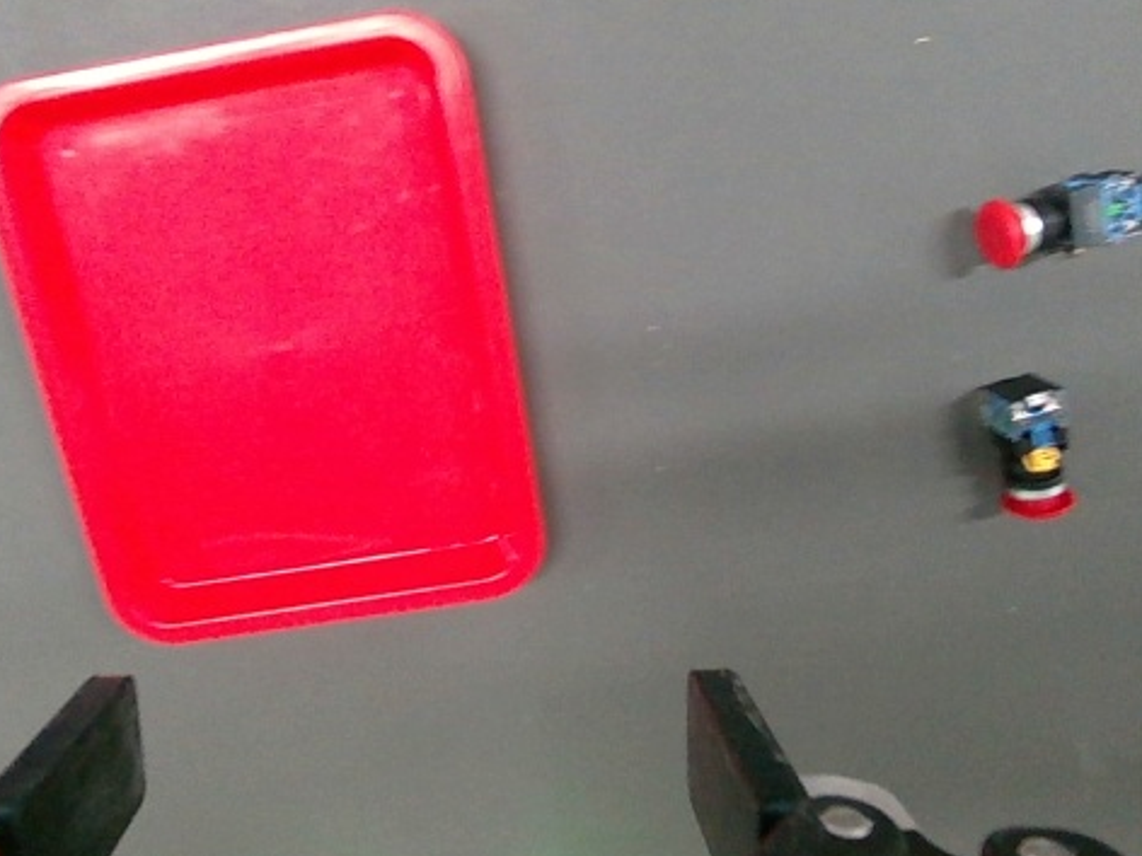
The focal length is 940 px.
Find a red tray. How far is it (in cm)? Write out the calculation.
Location: (245, 238)
Edges: (208, 48), (314, 621)
Apparent size = √((314 − 208)² + (621 − 48)²) = 583 px
Real size ≈ 33.5 cm
Distance = focal length × real size / apparent size = 940 × 33.5 / 583 = 54.0 cm
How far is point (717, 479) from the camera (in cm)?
56.8
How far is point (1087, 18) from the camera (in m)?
0.497
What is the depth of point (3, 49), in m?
0.508
